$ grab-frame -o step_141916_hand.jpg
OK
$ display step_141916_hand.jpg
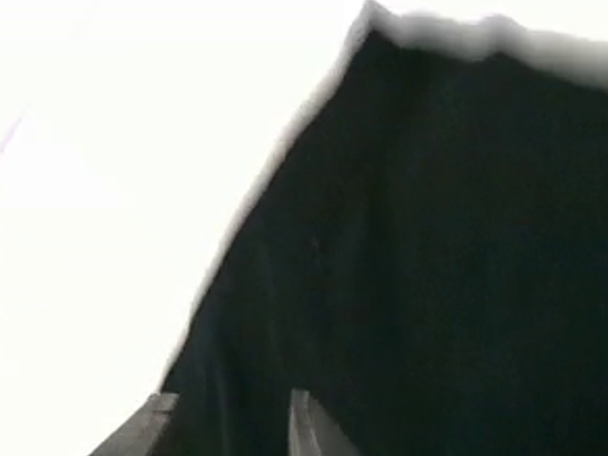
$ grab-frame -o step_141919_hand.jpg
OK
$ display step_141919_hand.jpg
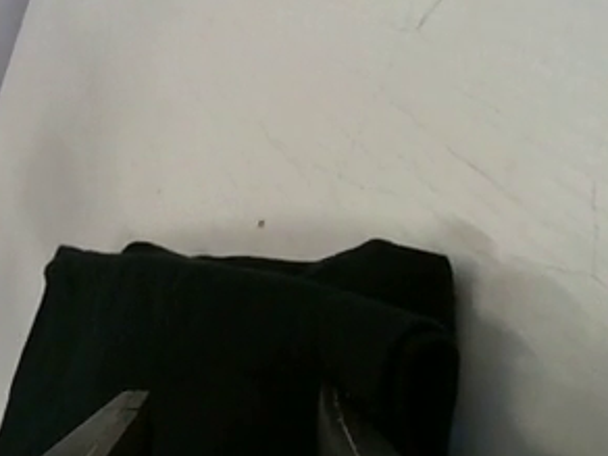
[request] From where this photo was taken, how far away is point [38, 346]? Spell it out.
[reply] thirty-two centimetres
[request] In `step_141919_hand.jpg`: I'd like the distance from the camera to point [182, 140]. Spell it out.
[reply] thirty-one centimetres
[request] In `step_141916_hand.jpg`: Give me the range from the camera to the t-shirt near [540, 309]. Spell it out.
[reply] twenty-two centimetres
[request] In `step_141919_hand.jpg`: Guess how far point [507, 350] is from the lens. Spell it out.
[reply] fifteen centimetres
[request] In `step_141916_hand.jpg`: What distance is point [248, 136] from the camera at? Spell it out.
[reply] forty-four centimetres
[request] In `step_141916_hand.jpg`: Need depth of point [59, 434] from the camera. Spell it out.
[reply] forty-eight centimetres
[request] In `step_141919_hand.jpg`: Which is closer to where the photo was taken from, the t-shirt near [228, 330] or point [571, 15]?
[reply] point [571, 15]
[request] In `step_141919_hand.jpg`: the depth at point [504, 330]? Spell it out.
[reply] fifteen centimetres
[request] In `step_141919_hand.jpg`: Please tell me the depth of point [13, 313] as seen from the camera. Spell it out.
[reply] forty-seven centimetres
